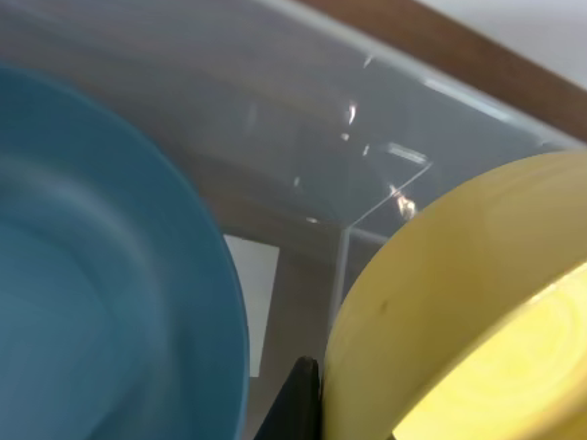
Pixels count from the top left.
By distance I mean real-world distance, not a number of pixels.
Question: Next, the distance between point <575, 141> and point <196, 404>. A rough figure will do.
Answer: ~41 cm

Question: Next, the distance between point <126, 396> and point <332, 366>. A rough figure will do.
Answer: ~13 cm

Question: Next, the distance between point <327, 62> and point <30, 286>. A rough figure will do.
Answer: ~22 cm

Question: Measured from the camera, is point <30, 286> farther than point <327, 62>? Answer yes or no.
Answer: No

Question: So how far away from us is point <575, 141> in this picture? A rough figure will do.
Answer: ~39 cm

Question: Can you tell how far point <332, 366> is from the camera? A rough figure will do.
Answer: ~8 cm

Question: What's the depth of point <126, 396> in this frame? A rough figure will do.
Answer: ~18 cm

